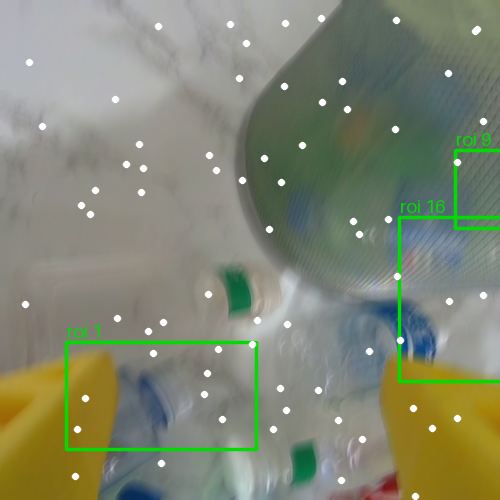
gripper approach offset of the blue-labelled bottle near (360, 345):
16.8 cm
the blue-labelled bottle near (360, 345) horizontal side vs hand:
Right
